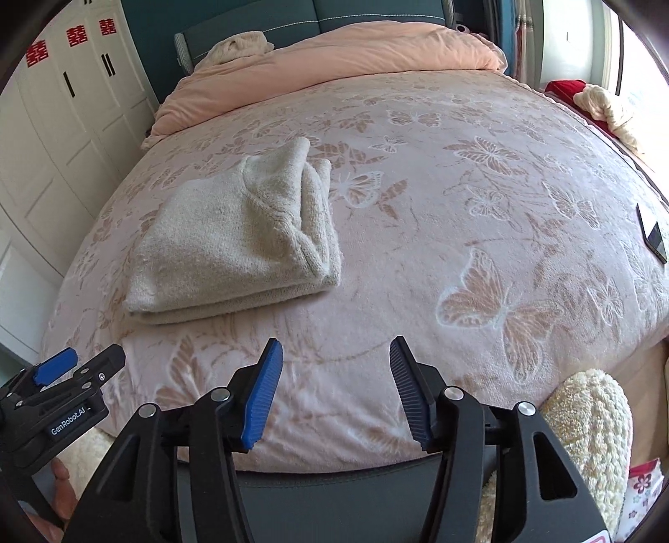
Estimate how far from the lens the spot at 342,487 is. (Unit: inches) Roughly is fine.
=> ~7 in
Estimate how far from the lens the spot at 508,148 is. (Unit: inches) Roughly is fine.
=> ~14 in
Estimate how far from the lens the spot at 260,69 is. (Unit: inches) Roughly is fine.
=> ~28 in
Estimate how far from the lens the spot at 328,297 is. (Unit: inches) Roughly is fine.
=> ~10 in
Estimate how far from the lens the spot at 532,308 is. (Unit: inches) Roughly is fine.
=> ~8 in
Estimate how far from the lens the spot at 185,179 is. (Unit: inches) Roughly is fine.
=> ~19 in
